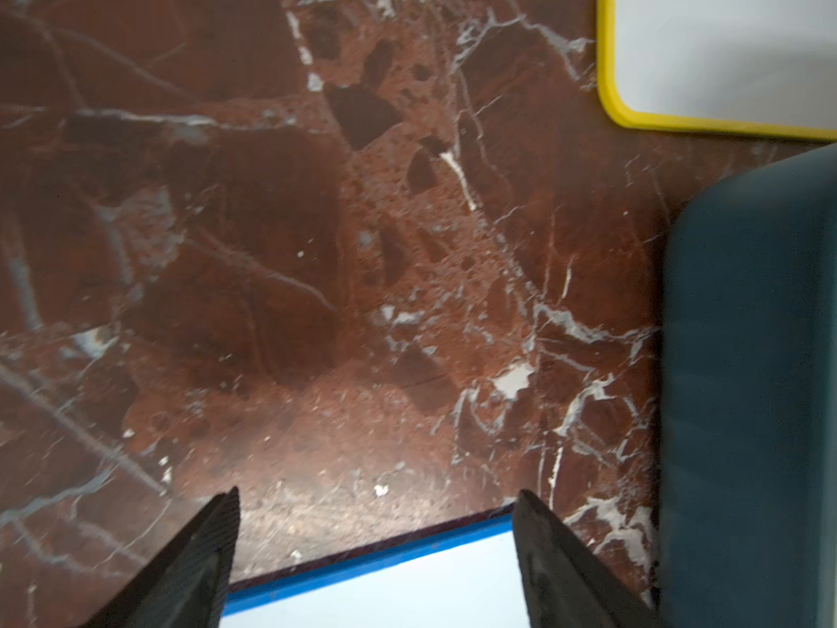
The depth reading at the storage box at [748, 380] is 14.7 cm.
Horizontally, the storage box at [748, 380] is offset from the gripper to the right.
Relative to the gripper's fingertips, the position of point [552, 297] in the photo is higher.
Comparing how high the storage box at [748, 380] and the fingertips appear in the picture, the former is higher.
